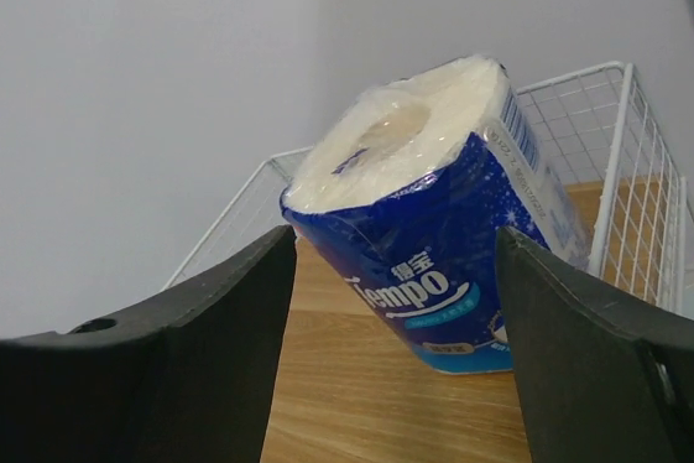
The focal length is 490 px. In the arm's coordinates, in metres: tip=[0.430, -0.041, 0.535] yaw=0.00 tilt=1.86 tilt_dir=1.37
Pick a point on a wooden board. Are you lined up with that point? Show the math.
Wooden board: at (369, 401)
Where the gripper would land, going straight down: (539, 407)
Offset right in the picture: about -0.085 m
Offset up in the picture: about 0.033 m
Picture right, in the arm's axes = (cos(yaw), sin(yaw)) = (cos(0.00), sin(0.00)) = (1.000, 0.000)
Picture up, in the arm's axes = (-sin(yaw), cos(yaw)) = (0.000, 1.000)
Move = offset right * picture right + offset up * picture up = -0.085 * (1.000, 0.000) + 0.033 * (0.000, 1.000) = (-0.085, 0.033) m
New position = tip + move = (0.430, -0.041) + (-0.085, 0.033) = (0.345, -0.008) m
Distance to move = sqrt((-0.085)^2 + 0.033^2) = 0.091 m
Lined up (within 0.02 m)? 0.091 >= 0.02, so no
